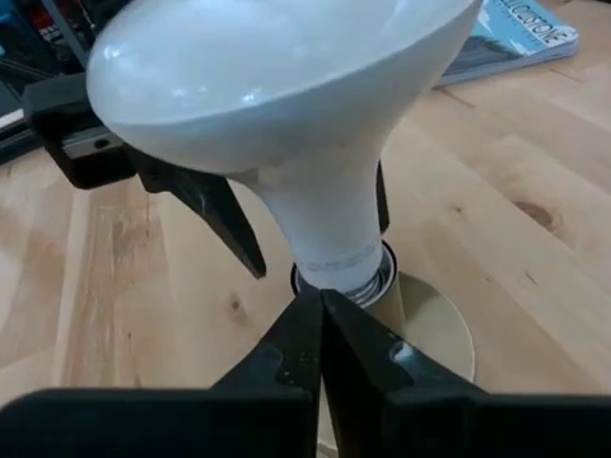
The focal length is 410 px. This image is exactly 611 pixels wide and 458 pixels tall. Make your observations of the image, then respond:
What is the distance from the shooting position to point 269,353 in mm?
68

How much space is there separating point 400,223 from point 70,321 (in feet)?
0.775

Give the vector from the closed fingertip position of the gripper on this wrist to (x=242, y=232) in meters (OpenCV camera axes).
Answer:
(-0.027, -0.018, 0.044)

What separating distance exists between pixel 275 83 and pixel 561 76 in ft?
1.103

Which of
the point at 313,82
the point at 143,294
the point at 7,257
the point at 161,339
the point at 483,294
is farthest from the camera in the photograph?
the point at 7,257

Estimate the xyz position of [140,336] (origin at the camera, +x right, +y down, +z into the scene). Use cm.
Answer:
(-10.5, 6.8, 25.6)

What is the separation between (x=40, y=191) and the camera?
1.391 ft

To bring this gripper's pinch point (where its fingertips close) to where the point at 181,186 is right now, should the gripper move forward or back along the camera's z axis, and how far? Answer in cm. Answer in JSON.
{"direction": "forward", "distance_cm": 6.3}

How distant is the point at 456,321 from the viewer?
214 millimetres

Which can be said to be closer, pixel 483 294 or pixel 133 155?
pixel 133 155

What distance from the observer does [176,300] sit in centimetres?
27.0

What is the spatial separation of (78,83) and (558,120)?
0.303 m

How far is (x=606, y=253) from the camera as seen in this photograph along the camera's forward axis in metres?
0.221

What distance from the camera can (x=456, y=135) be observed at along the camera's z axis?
31.6cm

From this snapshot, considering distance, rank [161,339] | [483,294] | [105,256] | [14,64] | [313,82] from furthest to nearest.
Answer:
[14,64] → [105,256] → [161,339] → [483,294] → [313,82]

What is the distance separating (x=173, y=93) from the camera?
9.0 cm

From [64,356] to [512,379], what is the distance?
260 millimetres

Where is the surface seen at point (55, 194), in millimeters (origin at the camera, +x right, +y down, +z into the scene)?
(-259, -36, 411)

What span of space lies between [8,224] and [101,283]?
177 millimetres

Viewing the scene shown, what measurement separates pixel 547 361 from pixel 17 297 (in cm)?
36.0

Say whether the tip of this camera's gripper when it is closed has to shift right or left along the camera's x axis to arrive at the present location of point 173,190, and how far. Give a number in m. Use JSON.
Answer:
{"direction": "left", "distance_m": 0.063}

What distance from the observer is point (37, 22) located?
2129 millimetres

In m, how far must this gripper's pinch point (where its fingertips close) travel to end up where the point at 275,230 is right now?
0.186

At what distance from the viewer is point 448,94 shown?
35.5 cm

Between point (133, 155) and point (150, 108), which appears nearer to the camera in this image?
point (150, 108)

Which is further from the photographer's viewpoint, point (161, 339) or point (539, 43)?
point (539, 43)

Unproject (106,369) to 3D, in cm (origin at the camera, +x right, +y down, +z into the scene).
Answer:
(-12.2, 8.6, 24.5)
